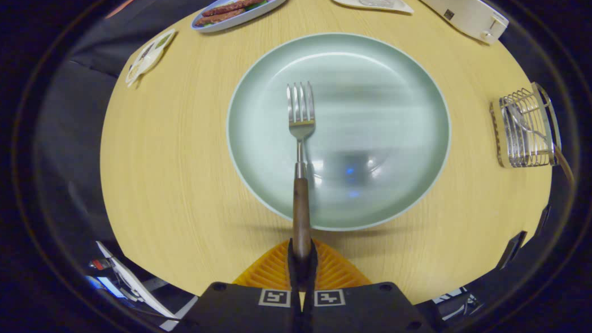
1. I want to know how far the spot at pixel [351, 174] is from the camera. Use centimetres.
15.4
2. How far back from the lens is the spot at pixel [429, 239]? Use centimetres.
13.3
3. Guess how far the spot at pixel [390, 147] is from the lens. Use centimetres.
14.9
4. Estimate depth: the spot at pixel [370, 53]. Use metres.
0.146
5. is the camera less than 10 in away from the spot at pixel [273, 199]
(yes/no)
yes
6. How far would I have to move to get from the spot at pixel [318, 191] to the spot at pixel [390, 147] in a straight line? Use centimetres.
7.9
